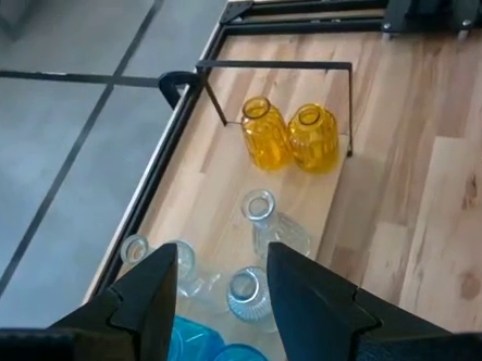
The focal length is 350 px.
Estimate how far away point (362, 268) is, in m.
0.457
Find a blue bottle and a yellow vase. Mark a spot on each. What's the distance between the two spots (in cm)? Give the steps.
Blue bottle: pixel (196, 346), depth ≈ 35.8 cm
Yellow vase: pixel (312, 124), depth ≈ 41.6 cm
Difference in the image plane ≈ 27.5 cm
Depth difference = 41.6 - 35.8 = 5.8 cm
Straight-line distance = √(difference in the image plane² + depth difference²) = √(27.5² + 5.8²) = 28.1 cm
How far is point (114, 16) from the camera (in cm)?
263.8
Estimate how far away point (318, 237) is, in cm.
45.2
